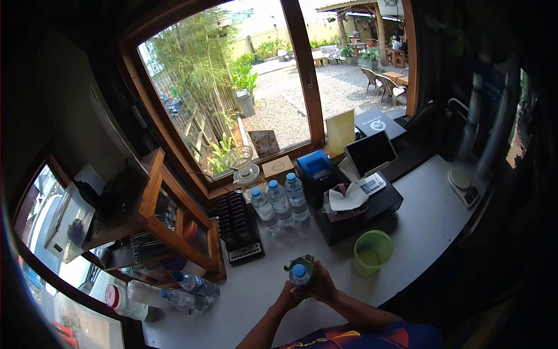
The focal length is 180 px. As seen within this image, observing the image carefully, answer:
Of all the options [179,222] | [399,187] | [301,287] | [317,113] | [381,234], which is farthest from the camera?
[317,113]

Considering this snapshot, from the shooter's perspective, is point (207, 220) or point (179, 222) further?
point (207, 220)

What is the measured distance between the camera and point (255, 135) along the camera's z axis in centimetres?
94.2

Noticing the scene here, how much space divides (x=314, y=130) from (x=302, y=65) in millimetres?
337

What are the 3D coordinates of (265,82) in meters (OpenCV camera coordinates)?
(-0.484, -3.583, 6.765)

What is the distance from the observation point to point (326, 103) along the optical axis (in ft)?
12.708

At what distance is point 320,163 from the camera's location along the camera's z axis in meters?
0.669

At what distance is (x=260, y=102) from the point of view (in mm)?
4955

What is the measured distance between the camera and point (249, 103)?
13.353 ft

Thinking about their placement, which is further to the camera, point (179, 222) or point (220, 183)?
point (220, 183)

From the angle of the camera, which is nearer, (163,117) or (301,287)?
(301,287)

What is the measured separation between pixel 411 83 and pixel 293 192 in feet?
3.516

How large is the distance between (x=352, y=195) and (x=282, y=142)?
2638 millimetres

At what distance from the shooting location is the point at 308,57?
63.4 centimetres

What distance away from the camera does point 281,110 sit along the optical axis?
4.213 meters

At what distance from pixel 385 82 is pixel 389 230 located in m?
3.632

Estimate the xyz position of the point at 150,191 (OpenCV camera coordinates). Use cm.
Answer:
(-33.6, 5.9, 38.5)

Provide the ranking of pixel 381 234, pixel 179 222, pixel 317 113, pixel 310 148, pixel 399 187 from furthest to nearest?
pixel 310 148, pixel 317 113, pixel 399 187, pixel 179 222, pixel 381 234

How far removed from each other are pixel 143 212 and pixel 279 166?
507 millimetres

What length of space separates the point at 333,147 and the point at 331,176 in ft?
0.615

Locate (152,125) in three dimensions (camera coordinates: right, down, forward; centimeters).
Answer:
(-47.5, -16.8, 54.8)

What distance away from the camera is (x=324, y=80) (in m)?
5.099

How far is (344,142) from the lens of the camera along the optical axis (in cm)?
77.9
